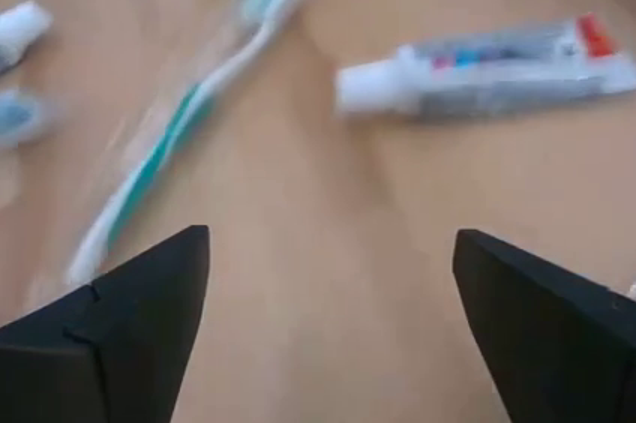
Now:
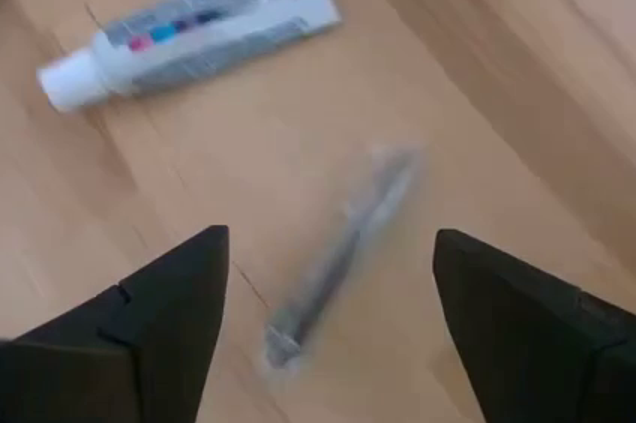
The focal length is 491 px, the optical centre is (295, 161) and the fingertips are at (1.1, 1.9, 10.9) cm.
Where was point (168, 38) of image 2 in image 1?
[470, 64]
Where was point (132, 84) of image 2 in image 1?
[417, 103]
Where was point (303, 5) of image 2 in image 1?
[602, 67]
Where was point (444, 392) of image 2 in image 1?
out of view
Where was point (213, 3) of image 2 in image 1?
[517, 44]
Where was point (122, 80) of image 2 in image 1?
[411, 95]
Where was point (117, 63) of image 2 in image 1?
[416, 76]
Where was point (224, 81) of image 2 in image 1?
[504, 124]
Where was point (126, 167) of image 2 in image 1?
[387, 181]
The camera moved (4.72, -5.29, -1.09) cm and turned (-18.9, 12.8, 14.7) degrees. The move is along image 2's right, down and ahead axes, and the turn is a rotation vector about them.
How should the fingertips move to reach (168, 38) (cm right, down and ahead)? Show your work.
Match in image 1: (470, 64)
Lens distortion: small
Corrected for the turn = (470, 64) rotated by (18.9, -12.8, -14.7) degrees = (315, -145)
Parallax in y = -145 - 38 = -183 px
Pixels from centre = -145 - 161 = -306 px
Depth = (focal length · move down - pixels from centre · move ahead) / parallax = (491 · (-5.29) - (-306) · (-1.09)) / (-183) = (-2597.39 - 333.54) / (-183) = -2930.93 / (-183) = 16.0 cm
Right of the camera = (x - centre x) · depth / focal length = (168 - 295) · 16.0 / 491 = -4.1 cm
Down from the camera = (y - centre y) · depth / focal length = (38 - 161) · 16.0 / 491 = -4.0 cm
From the fingertips = (right, down, depth) - fingertips = (-4.1, -4.0, 16.0) - (1.1, 1.9, 10.9) = (-5.2, -5.9, 5.1) cm
Is that point where the fingertips would close? no
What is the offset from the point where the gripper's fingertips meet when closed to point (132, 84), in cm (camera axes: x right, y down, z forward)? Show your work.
Match in image 1: (417, 103)
Lens distortion: small
Corrected for the turn = (417, 103) rotated by (18.9, -12.8, -14.7) degrees = (270, -88)
Parallax in y = -88 - 84 = -172 px
Pixels from centre = -88 - 161 = -249 px
Depth = (focal length · move down - pixels from centre · move ahead) / parallax = (491 · (-5.29) - (-249) · (-1.09)) / (-172) = (-2597.39 - 271.41) / (-172) = -2868.8 / (-172) = 16.7 cm
Right of the camera = (x - centre x) · depth / focal length = (132 - 295) · 16.7 / 491 = -5.5 cm
Down from the camera = (y - centre y) · depth / focal length = (84 - 161) · 16.7 / 491 = -2.6 cm
From the fingertips = (right, down, depth) - fingertips = (-5.5, -2.6, 16.7) - (1.1, 1.9, 10.9) = (-6.6, -4.5, 5.8) cm
Is that point where the fingertips would close? no
